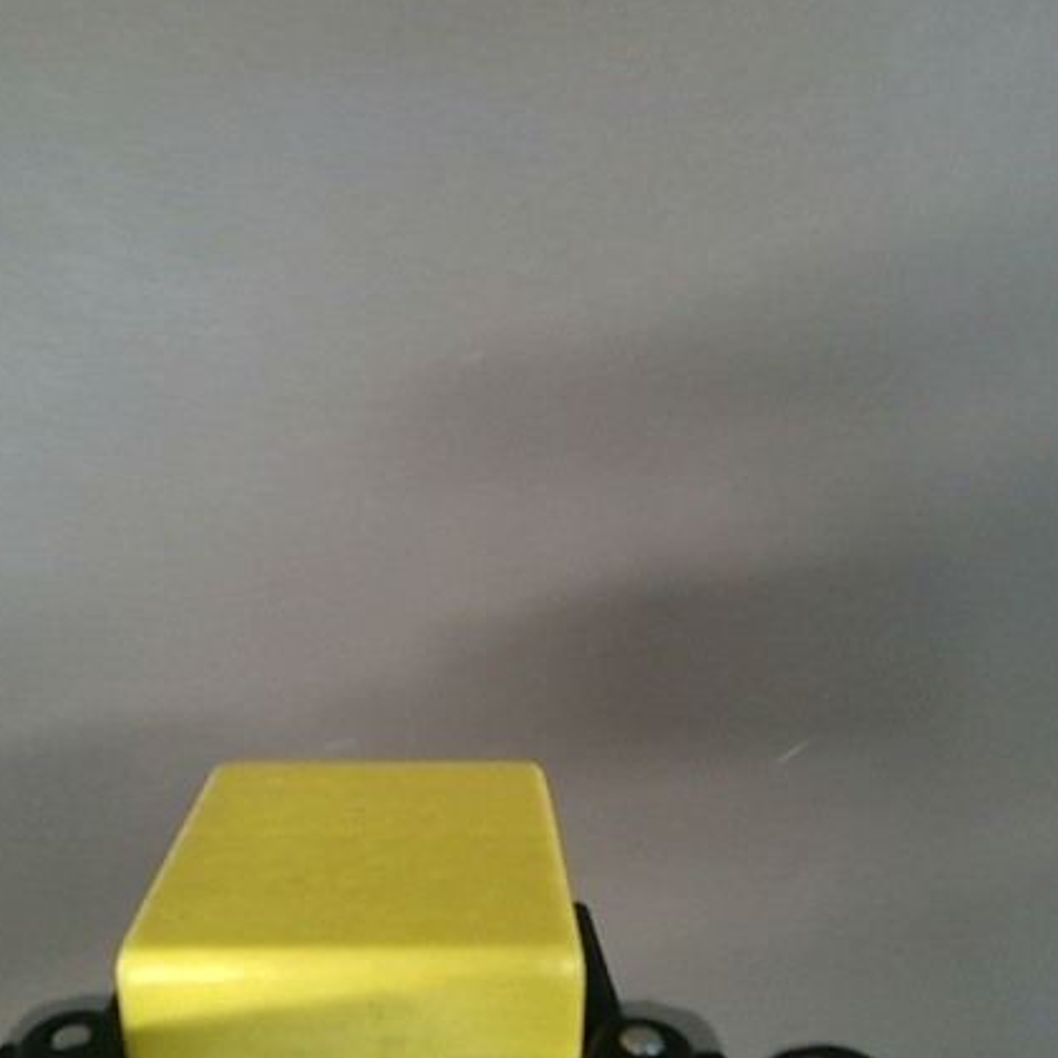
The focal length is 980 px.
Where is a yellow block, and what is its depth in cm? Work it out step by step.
Pixel: (353, 976)
Edge pixels: (119, 982), (583, 982)
Apparent size = 583 - 119 = 464 px
Real size ~ 5.1 cm
Distance = focal length * real size / apparent size = 980 * 5.1 / 464 = 10.8 cm
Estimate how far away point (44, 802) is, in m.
0.293
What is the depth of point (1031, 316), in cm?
25.1
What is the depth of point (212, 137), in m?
0.242
